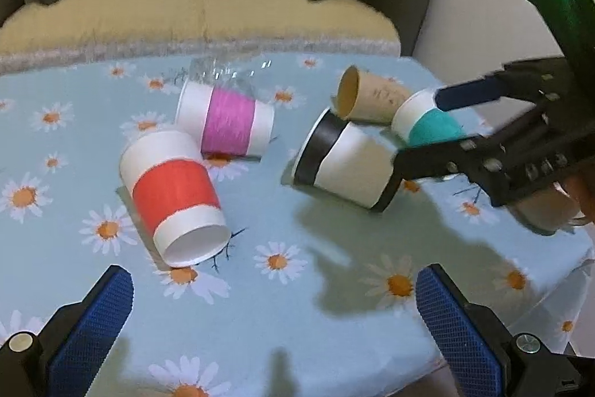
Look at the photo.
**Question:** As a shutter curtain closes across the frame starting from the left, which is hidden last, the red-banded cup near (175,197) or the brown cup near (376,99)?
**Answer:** The brown cup

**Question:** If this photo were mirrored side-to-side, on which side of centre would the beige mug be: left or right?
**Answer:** Left

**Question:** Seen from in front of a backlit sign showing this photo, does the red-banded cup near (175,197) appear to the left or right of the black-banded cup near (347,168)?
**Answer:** Left

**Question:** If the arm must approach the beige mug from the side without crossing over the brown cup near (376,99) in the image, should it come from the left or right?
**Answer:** Right

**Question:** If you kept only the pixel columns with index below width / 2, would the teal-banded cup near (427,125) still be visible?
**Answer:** No

